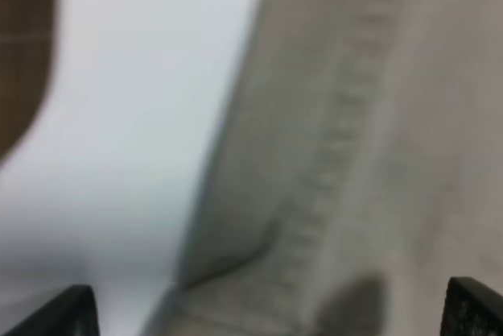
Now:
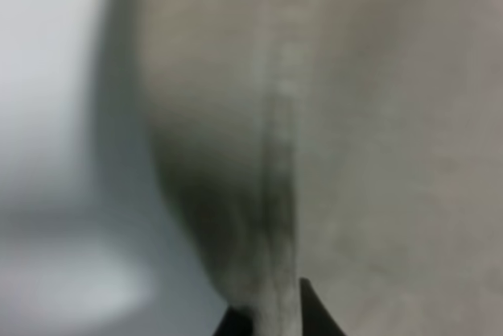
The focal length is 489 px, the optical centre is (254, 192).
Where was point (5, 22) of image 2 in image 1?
[169, 60]
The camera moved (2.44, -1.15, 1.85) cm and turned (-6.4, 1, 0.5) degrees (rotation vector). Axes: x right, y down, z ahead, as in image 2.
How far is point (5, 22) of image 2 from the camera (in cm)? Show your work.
Match in image 1: (169, 60)
Lens distortion: small
Corrected for the turn = (169, 60) rotated by (6.4, -1, -0.5) degrees = (155, 0)
Parallax in x = 155 - 5 = 150 px
Pixels from centre = 155 - 254 = -99 px
Depth = (focal length × move right - pixels from centre × move ahead) / parallax = (489 × 2.44 - (-99) × 1.85) / 150 = (1193.16 - (-183.15)) / 150 = 1376.31 / 150 = 9.2 cm
